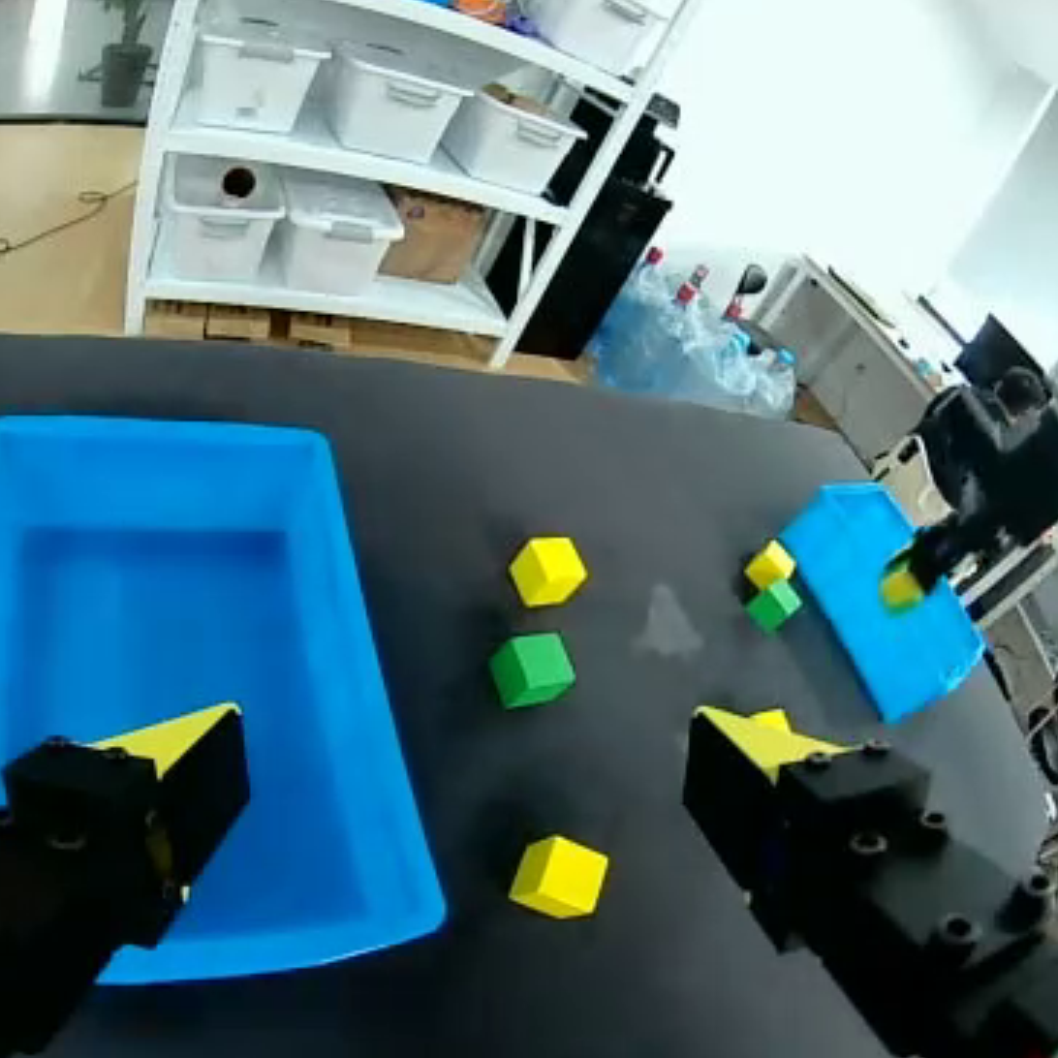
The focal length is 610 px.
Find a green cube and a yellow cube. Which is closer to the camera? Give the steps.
Green cube: pixel (530, 667), depth ~ 30.3 cm
Yellow cube: pixel (562, 873), depth ~ 23.1 cm
Comparison: 23.1 < 30.3
Closer to the camera: yellow cube
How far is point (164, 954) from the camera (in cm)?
12.8
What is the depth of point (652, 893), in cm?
26.5
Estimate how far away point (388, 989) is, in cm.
19.4
